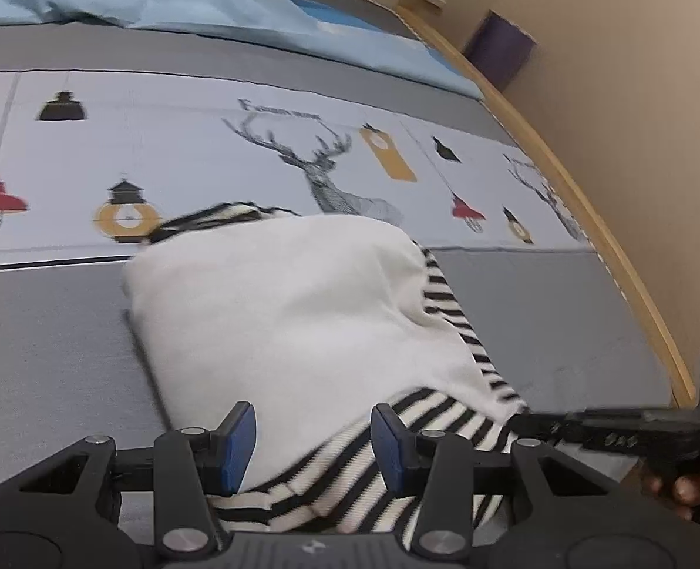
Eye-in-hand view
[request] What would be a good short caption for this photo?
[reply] Gripper over a folded striped garment
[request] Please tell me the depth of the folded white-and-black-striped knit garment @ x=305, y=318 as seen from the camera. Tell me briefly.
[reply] Close to 24.0 centimetres.
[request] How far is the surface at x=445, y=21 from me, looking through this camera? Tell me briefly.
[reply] 136.2 centimetres or so.
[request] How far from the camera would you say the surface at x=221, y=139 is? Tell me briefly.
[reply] Its depth is about 46.5 centimetres.
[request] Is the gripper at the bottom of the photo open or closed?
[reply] The gripper is open, with a clear gap between its jaws.
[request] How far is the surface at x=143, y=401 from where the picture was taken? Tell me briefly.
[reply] Approximately 26.0 centimetres.
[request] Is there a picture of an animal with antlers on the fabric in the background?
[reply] Yes, a deer.
